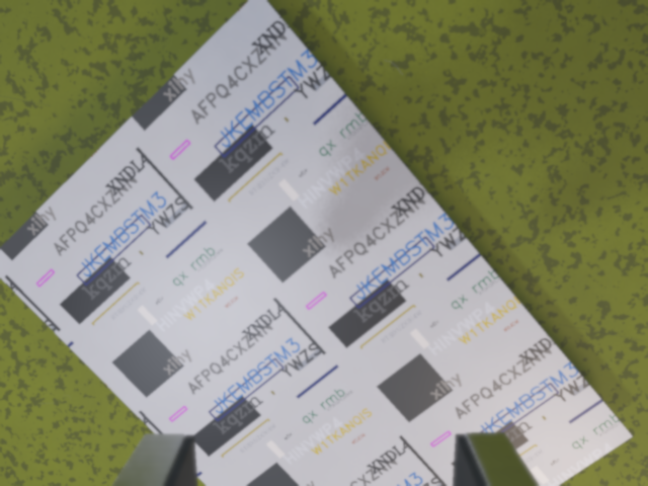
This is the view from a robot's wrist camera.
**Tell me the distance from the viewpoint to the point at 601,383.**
22.9cm from the camera.

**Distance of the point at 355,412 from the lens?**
Its depth is about 21.7cm.

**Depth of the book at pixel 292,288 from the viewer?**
20.7cm from the camera.

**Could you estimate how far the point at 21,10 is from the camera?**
The point at 21,10 sits about 21.2cm away.

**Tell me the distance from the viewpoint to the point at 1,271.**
That's 21.4cm.

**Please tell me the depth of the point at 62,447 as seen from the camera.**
I'd say 25.3cm.

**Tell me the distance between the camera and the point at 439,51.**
It's about 20.5cm away.

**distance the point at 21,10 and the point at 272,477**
Looks like 21.8cm.

